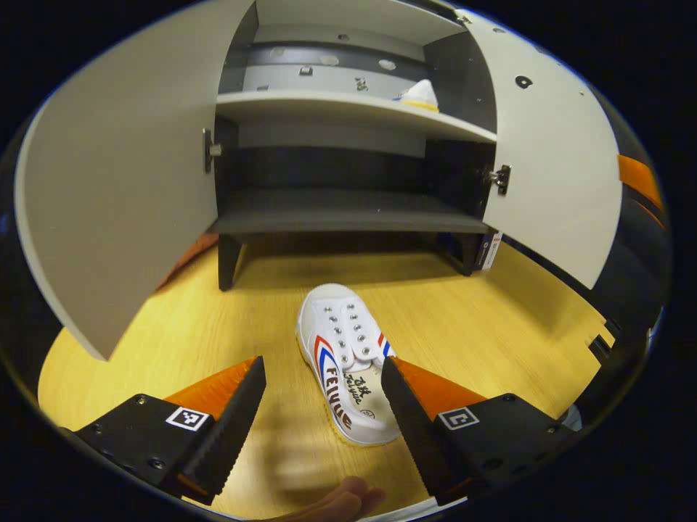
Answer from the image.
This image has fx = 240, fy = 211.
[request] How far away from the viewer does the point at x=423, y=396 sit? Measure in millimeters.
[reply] 94 millimeters
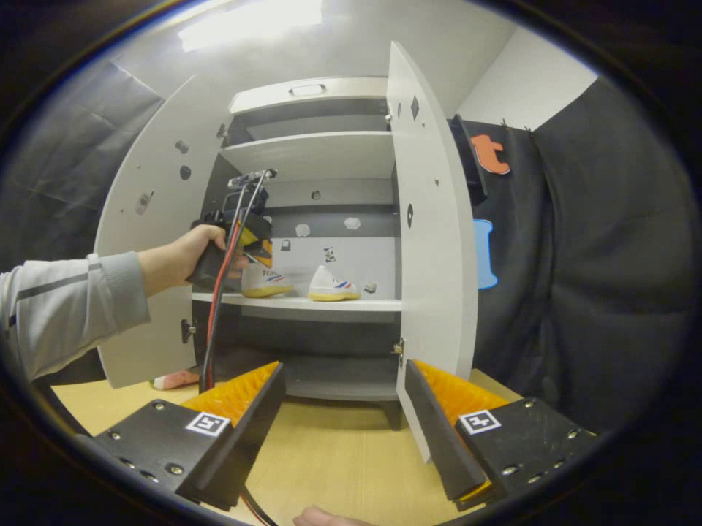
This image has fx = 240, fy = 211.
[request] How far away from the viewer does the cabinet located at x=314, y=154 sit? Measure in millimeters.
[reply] 590 millimeters
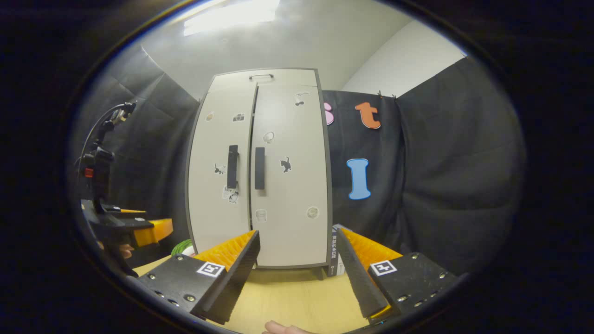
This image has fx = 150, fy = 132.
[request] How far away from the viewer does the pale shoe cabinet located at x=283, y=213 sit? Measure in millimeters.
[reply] 470 millimeters
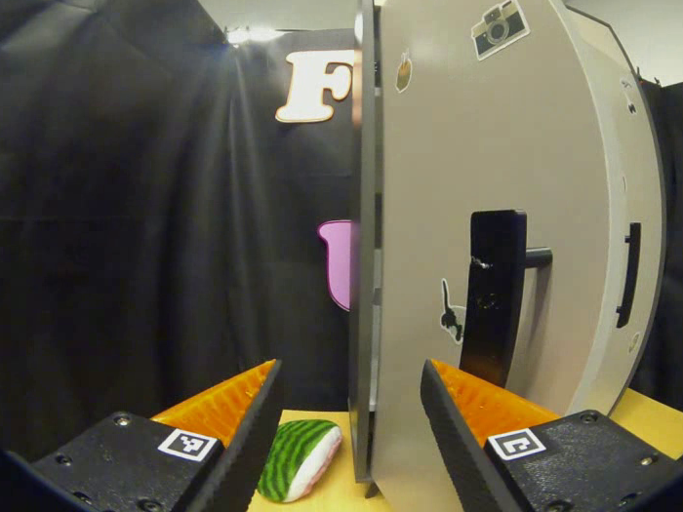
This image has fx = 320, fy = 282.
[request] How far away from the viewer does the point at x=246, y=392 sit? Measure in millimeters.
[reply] 107 millimeters
